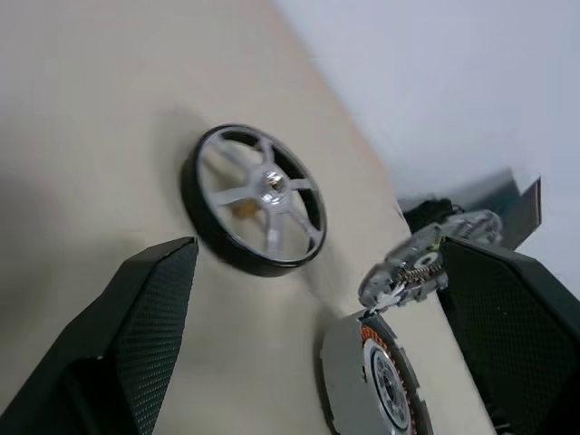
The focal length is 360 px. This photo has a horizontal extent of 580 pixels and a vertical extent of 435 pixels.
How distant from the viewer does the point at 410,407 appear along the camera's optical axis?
0.219 metres

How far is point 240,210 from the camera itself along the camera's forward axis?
0.186 metres

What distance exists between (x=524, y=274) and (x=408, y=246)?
119 millimetres

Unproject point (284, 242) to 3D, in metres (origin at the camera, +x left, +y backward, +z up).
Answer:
(0.002, -0.197, -0.013)

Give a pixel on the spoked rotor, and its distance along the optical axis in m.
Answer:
(256,200), 0.176 m

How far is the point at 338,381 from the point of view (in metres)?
0.180

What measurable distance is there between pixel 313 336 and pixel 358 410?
1.86 inches

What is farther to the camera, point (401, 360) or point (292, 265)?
point (401, 360)

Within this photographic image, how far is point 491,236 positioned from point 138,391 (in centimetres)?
19.0

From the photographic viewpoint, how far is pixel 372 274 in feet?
0.636

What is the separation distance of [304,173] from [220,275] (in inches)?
3.33

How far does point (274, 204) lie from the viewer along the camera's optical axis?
181 millimetres

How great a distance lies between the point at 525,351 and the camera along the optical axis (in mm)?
66

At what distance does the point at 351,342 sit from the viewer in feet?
0.627

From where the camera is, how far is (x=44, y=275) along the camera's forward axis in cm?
9.7

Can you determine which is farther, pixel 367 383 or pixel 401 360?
pixel 401 360

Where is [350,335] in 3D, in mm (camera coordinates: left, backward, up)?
(-34, -195, -64)
